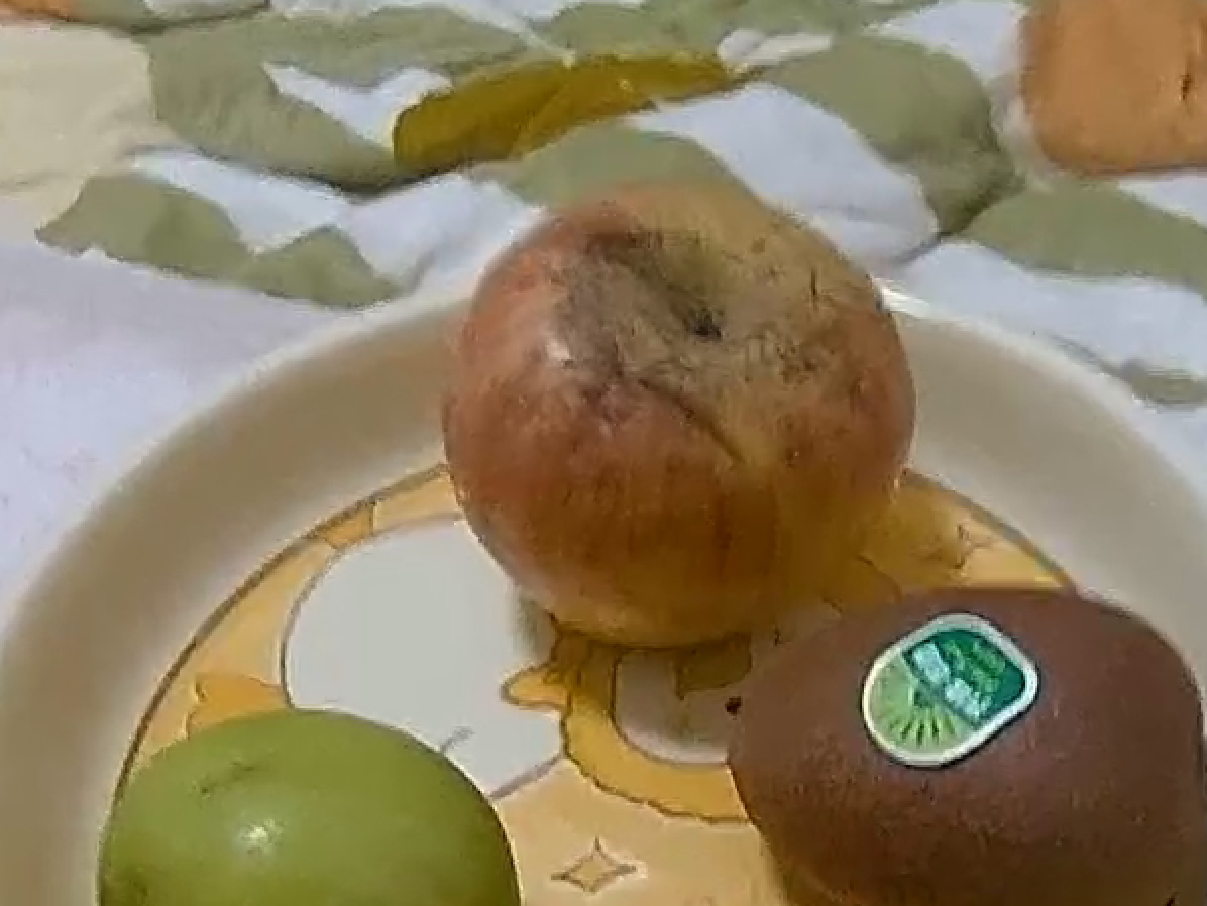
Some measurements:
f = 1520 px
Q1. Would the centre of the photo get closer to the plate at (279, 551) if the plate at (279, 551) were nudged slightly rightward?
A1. yes

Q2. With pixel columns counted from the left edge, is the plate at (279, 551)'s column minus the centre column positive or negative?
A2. negative

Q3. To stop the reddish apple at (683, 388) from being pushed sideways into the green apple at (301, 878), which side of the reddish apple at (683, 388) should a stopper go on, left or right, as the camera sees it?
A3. left

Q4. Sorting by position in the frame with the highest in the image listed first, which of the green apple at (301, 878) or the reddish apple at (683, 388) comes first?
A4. the reddish apple

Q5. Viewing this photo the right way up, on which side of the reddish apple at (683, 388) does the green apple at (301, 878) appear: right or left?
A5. left

